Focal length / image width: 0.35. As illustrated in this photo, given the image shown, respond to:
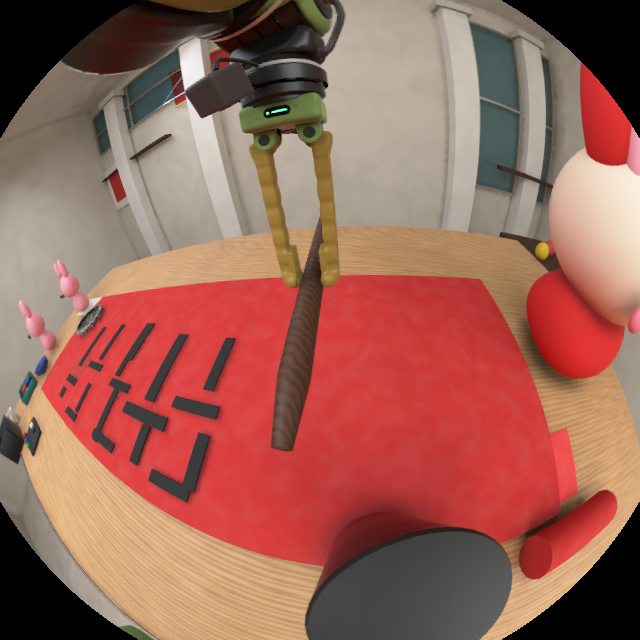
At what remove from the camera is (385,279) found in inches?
24.71

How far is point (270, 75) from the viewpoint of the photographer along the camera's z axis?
2.89 inches

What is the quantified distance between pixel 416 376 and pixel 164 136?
3051 mm

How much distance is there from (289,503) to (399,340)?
38.6cm

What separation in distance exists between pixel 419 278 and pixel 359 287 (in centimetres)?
19.3

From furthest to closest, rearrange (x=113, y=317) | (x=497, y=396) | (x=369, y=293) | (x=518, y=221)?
(x=518, y=221) → (x=113, y=317) → (x=369, y=293) → (x=497, y=396)

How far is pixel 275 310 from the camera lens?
58.2 centimetres

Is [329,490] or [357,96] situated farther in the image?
[357,96]

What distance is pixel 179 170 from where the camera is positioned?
72.59 inches

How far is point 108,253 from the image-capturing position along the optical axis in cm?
216.0

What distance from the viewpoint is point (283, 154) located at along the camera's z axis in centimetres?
176.0

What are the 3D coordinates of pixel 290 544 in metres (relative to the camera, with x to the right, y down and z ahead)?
(-0.044, 0.335, 0.207)

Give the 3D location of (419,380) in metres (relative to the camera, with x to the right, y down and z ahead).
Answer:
(0.193, 0.117, 0.389)

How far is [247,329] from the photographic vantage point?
543 mm

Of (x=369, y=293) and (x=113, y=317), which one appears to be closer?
(x=369, y=293)

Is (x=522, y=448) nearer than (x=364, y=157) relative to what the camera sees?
Yes

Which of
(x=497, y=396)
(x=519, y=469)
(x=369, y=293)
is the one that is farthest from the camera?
(x=369, y=293)

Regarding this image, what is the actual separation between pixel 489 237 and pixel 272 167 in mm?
1157

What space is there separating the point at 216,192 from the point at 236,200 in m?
0.248

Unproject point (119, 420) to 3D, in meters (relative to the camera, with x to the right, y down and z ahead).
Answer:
(-0.514, 0.258, 0.360)

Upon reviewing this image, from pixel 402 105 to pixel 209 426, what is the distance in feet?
8.342

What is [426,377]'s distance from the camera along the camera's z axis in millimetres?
390

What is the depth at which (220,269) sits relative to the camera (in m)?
0.818
